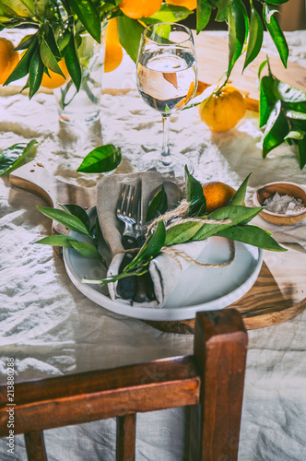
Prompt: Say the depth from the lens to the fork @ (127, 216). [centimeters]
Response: The depth is 109.0 cm.

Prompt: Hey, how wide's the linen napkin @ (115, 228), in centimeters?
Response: The linen napkin @ (115, 228): about 12.4 cm.

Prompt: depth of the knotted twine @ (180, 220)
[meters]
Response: It's roughly 1.018 m from the lens.

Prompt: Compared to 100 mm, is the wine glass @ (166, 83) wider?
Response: no

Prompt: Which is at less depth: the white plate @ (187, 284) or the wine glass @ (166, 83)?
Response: The white plate is closer.

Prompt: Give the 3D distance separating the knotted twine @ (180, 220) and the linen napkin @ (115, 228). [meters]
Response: Straight line: 0.096 m.

